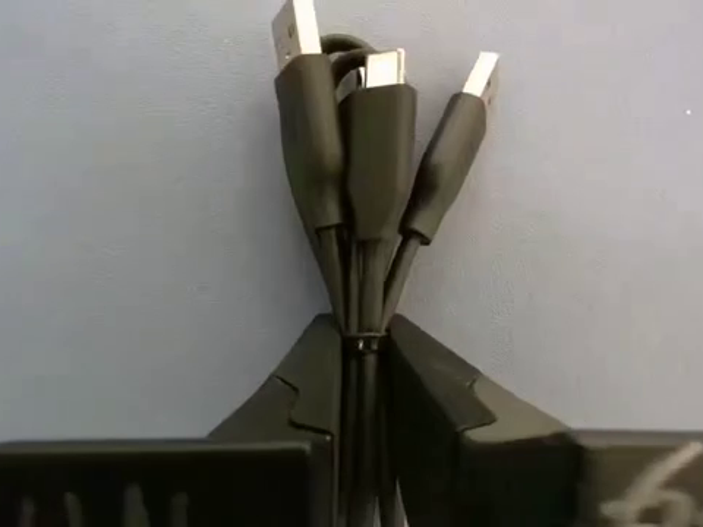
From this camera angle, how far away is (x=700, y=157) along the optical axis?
12.8 cm

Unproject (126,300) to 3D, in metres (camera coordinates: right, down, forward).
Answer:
(-0.054, 0.009, 0.112)

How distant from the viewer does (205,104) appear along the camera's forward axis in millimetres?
115

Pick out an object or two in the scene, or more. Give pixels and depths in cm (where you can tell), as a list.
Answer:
- blue-grey table mat [32, 220]: 10.9 cm
- black cable [362, 125]

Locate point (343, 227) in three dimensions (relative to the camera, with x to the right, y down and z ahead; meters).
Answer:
(-0.002, -0.007, 0.094)

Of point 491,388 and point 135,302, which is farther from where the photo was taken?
point 135,302

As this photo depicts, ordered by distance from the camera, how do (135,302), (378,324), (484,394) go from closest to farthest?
(484,394) → (378,324) → (135,302)

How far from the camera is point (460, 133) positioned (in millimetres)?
100

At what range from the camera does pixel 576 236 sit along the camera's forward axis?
0.413 feet

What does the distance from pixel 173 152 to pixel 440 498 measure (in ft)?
0.31

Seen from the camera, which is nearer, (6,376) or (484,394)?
(484,394)

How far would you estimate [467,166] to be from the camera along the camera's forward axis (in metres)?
0.10

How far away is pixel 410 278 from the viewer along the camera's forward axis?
119mm

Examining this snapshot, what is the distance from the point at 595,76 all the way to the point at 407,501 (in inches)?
4.42

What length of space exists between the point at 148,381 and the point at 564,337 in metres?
0.10

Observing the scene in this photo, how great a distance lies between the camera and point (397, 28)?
0.12m

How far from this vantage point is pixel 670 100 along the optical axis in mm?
127
